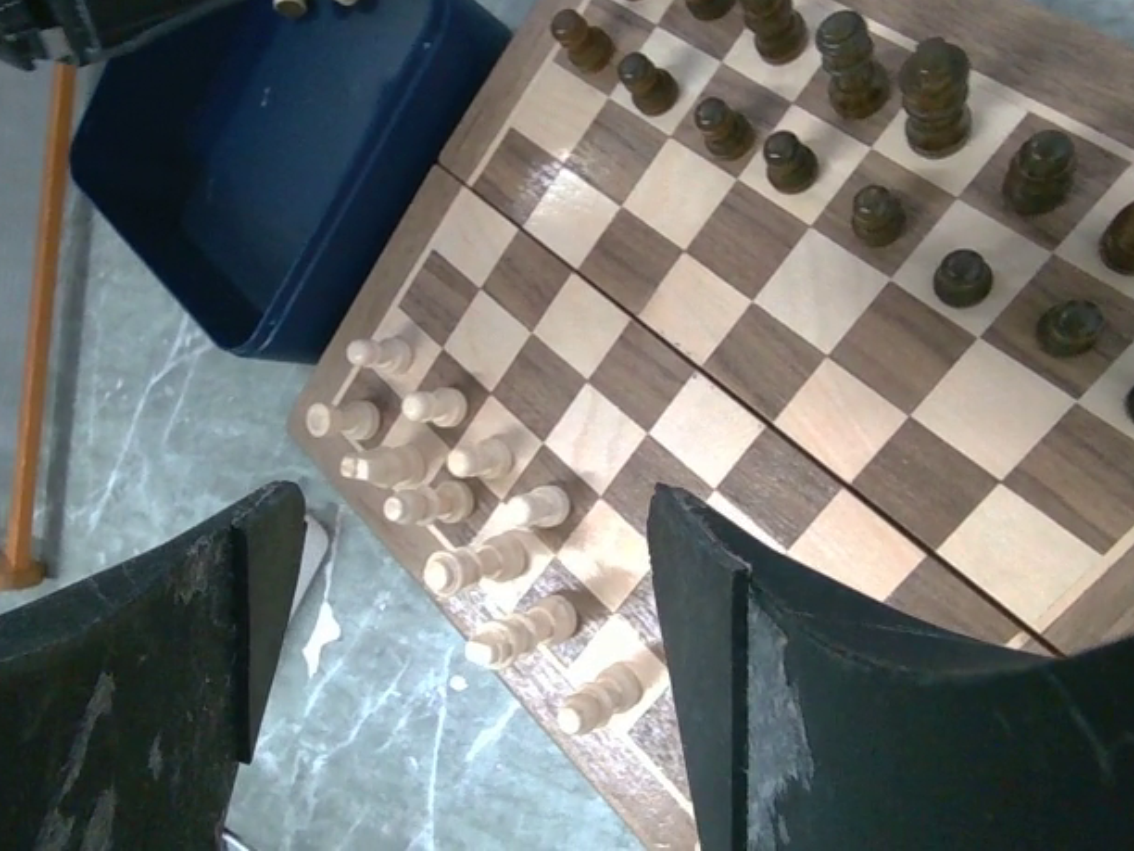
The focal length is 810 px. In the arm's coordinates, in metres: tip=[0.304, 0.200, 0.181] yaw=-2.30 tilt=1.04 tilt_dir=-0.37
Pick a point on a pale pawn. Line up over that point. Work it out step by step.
Pale pawn: at (510, 636)
Going straight down, the gripper lands at: (712, 484)
Gap right in the picture ≈ -0.055 m
Gap up in the picture ≈ -0.050 m
Picture right, in the arm's axes = (cos(yaw), sin(yaw)) = (cos(-2.30), sin(-2.30)) = (-0.666, -0.746)
Picture up, in the arm's axes = (-sin(yaw), cos(yaw)) = (0.746, -0.666)
Move = gap right · picture right + gap up · picture up = -0.055 · (-0.666, -0.746) + (-0.050) · (0.746, -0.666) = (-0.001, 0.074) m
Target = tip + move = (0.304, 0.200) + (-0.001, 0.074) = (0.303, 0.274) m
Distance to move = √((-0.001)² + 0.074²) = 0.074 m
Lined up before moving (within 0.02 m)? 0.074 ≥ 0.02, so no
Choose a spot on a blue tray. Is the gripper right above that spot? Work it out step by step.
Blue tray: at (264, 128)
Going straight down, the gripper lands at: (712, 484)
Gap right in the picture ≈ -0.244 m
Gap up in the picture ≈ 0.184 m
Picture right, in the arm's axes = (cos(yaw), sin(yaw)) = (cos(-2.30), sin(-2.30)) = (-0.666, -0.746)
Picture up, in the arm's axes = (-sin(yaw), cos(yaw)) = (0.746, -0.666)
Move = gap right · picture right + gap up · picture up = -0.244 · (-0.666, -0.746) + 0.184 · (0.746, -0.666) = (0.300, 0.059) m
Target = tip + move = (0.304, 0.200) + (0.300, 0.059) = (0.604, 0.259) m
Distance to move = √(0.300² + 0.059²) = 0.306 m
Lined up (within 0.02 m)? 0.306 ≥ 0.02, so no
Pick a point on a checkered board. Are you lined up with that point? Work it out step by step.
Checkered board: at (968, 429)
Going straight down, the gripper lands at: (712, 484)
Gap right in the picture ≈ 0.078 m
Gap up in the picture ≈ 0.018 m
Picture right, in the arm's axes = (cos(yaw), sin(yaw)) = (cos(-2.30), sin(-2.30)) = (-0.666, -0.746)
Picture up, in the arm's axes = (-sin(yaw), cos(yaw)) = (0.746, -0.666)
Move = gap right · picture right + gap up · picture up = 0.078 · (-0.666, -0.746) + 0.018 · (0.746, -0.666) = (-0.039, -0.070) m
Target = tip + move = (0.304, 0.200) + (-0.039, -0.070) = (0.265, 0.130) m
Distance to move = √((-0.039)² + (-0.070)²) = 0.080 m
Lined up (within 0.02 m)? 0.080 ≥ 0.02, so no
